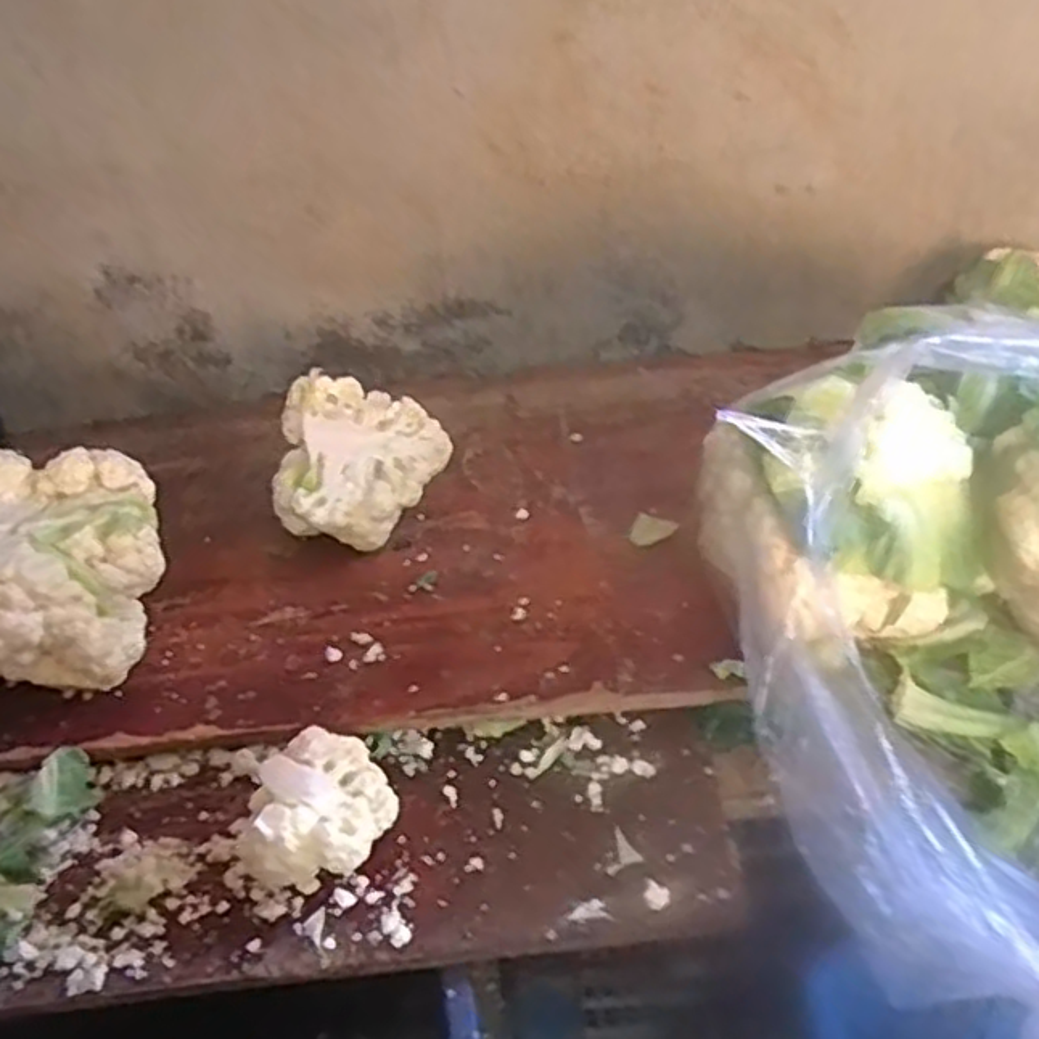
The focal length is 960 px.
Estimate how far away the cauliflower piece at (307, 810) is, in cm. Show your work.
Edges: (313, 725), (312, 891)
Physical size ≈ 9.9 cm
Size in the image = √((313 - 312)² + (891 - 725)²) = 166 px
Depth = focal length × physical size / size in the image = 960 × 9.9 / 166 = 57.3 cm
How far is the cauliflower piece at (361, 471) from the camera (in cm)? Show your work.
Edges: (281, 415), (451, 457)
Physical size ≈ 15.8 cm
Size in the image = √((451 - 281)² + (457 - 415)²) = 175 px
Depth = focal length × physical size / size in the image = 960 × 15.8 / 175 = 86.7 cm
